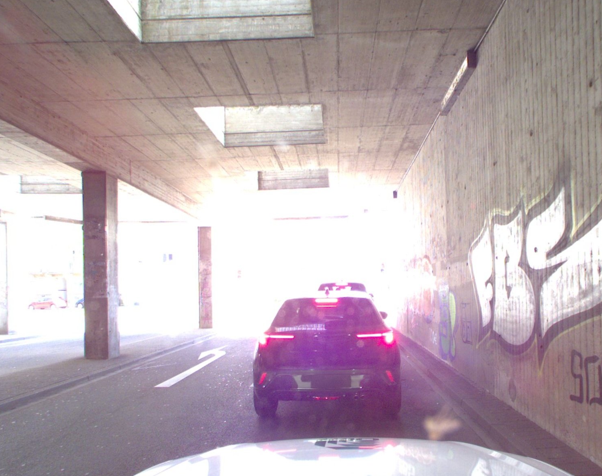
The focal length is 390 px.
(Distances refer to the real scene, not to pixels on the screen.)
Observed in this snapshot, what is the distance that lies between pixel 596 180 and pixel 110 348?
30.1 feet

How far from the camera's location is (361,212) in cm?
1684

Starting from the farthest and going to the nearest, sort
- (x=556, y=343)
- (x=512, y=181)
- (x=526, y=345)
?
(x=512, y=181), (x=526, y=345), (x=556, y=343)

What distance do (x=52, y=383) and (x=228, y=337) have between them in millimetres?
6900

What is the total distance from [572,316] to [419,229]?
6747mm

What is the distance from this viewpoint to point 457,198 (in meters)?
6.61

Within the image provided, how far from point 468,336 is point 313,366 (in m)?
3.06

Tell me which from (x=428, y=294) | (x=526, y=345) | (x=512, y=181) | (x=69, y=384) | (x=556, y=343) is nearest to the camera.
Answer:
(x=556, y=343)

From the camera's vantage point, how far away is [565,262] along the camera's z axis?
10.9 ft

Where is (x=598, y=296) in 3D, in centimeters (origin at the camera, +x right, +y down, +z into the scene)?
(237, 46, 285)

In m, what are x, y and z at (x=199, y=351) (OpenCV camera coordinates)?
(-2.58, 2.95, 10.25)

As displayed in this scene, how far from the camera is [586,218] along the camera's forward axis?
3.06 metres

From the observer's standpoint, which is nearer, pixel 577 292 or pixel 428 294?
pixel 577 292

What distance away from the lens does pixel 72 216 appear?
1800 centimetres

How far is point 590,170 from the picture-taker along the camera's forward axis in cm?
304

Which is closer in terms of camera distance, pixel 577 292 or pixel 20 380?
pixel 577 292

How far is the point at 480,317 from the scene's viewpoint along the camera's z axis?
537 centimetres

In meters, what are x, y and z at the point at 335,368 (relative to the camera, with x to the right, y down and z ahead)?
(0.39, 1.41, 4.12)

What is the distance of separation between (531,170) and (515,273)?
1.15 metres

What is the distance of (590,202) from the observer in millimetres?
3033

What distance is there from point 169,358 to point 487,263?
7.25 m

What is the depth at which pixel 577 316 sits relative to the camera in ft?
10.1
